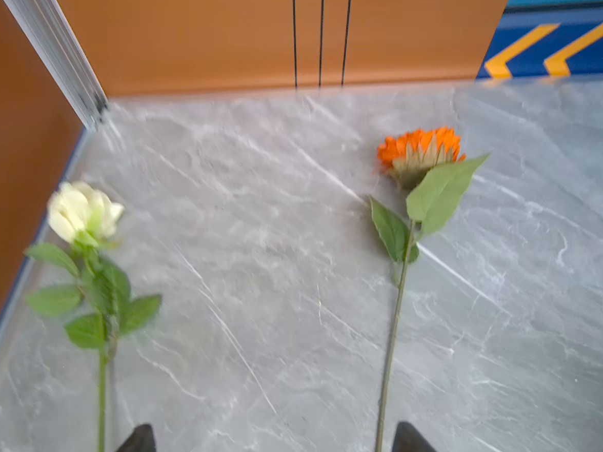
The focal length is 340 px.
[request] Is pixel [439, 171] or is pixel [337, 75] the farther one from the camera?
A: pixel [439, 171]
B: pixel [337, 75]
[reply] B: pixel [337, 75]
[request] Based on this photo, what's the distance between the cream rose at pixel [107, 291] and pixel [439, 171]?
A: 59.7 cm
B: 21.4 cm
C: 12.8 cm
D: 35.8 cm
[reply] D: 35.8 cm
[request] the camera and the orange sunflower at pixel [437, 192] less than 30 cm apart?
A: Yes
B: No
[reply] B: No
